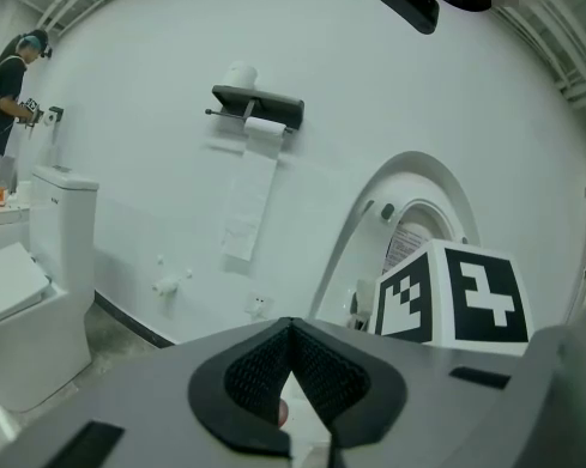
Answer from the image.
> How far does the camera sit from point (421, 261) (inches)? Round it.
4 inches
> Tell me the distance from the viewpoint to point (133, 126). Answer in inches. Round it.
22 inches
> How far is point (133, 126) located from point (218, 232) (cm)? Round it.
64 centimetres
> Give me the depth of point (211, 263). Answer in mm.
590 millimetres
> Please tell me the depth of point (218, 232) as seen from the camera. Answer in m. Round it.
0.58 metres
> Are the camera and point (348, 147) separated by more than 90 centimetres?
no
